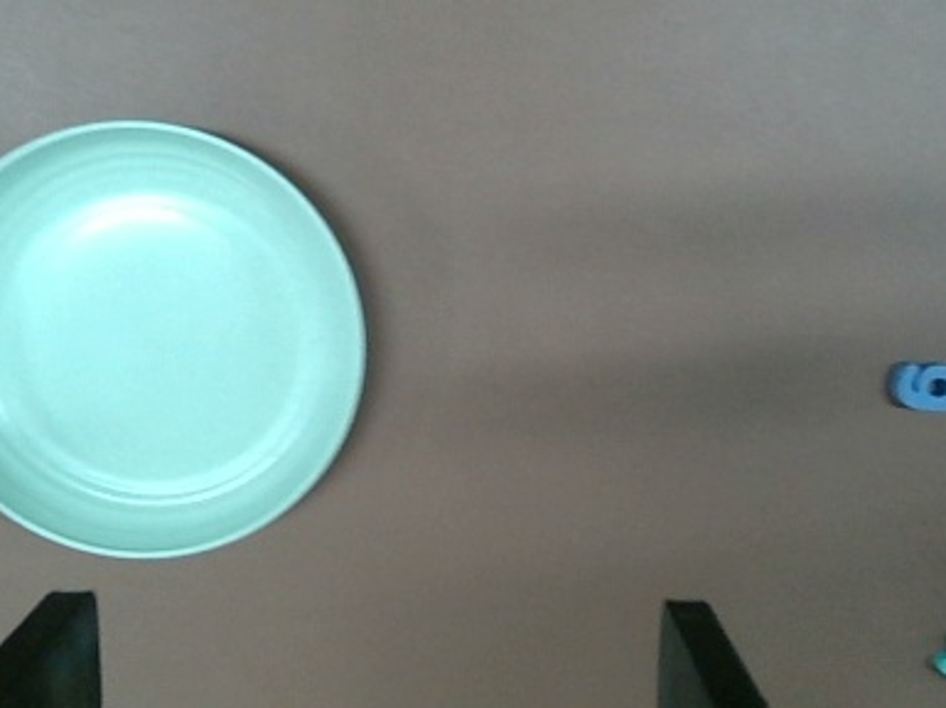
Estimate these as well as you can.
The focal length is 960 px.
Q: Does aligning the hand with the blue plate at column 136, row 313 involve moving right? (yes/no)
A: no
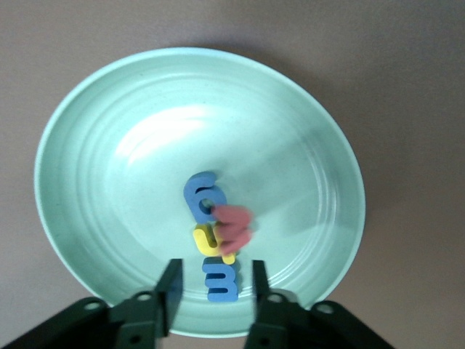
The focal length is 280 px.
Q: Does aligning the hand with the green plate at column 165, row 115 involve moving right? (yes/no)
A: no
